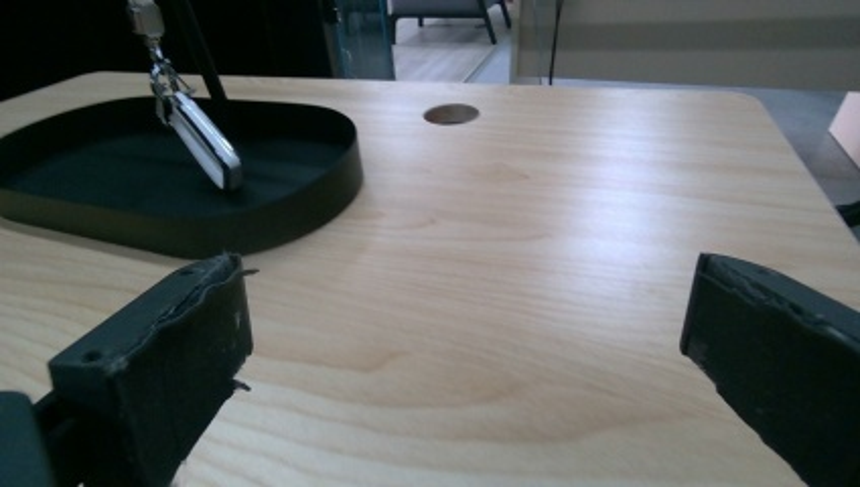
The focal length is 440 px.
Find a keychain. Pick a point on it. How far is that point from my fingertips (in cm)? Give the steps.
Where the fingertips would meet: at (463, 277), depth: about 11.2 cm
Keychain: at (181, 114), depth: about 28.6 cm
Ahead = object depth - fingertip depth = 28.6 - 11.2 = 17.4 cm
Right of the fingertips: about -17.0 cm
Down from the fingertips: about -9.3 cm
Straight-line distance = sqrt(ahead^2 + right^2 + down^2) = sqrt(17.4^2 + (-17.0)^2 + (-9.3)^2) = 26.0 cm
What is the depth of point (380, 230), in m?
0.256
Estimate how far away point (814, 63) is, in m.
1.103
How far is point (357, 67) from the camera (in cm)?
176.8
